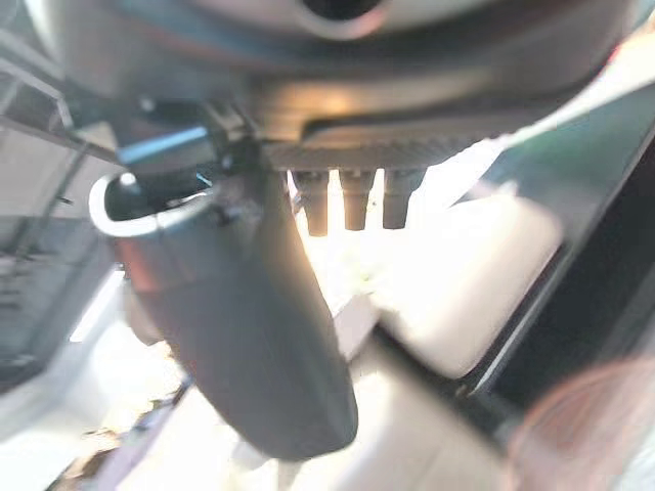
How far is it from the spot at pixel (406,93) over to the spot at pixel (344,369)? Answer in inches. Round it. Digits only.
3
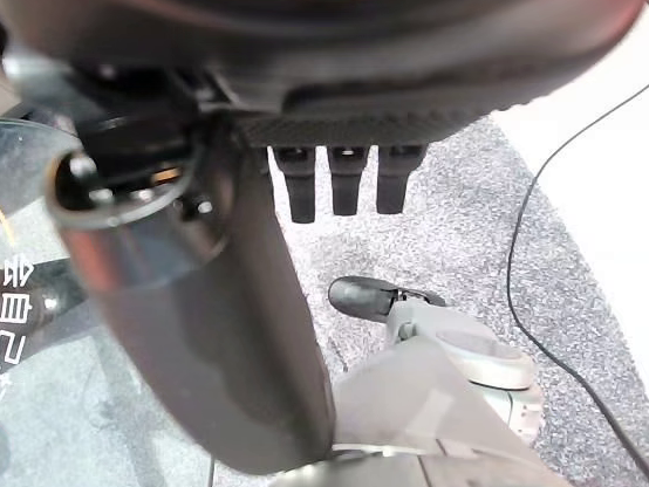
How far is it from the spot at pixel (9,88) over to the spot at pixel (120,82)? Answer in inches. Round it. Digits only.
30
